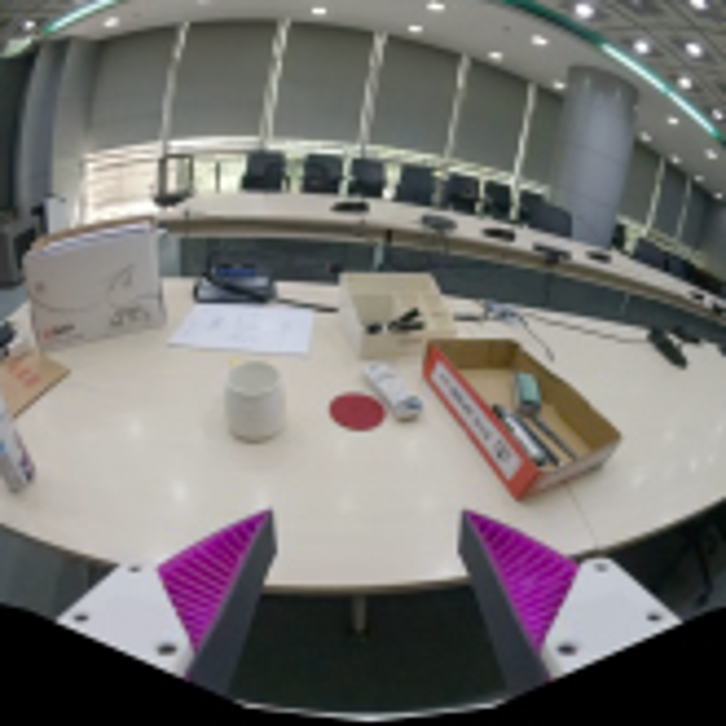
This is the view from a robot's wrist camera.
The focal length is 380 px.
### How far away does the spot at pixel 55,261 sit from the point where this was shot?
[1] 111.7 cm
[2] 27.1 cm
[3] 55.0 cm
3

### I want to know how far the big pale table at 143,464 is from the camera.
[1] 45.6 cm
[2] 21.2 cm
1

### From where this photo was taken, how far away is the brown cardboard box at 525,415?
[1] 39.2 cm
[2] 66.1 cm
2

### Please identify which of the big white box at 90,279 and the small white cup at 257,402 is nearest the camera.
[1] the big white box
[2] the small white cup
2

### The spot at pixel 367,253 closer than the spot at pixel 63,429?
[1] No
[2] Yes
1

